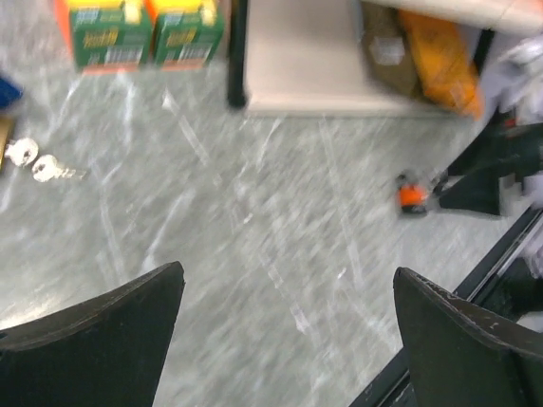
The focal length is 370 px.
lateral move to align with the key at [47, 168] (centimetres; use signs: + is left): +23.7
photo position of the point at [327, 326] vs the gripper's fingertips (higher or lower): lower
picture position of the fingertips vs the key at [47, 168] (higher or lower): lower
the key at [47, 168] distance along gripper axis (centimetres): 18.1
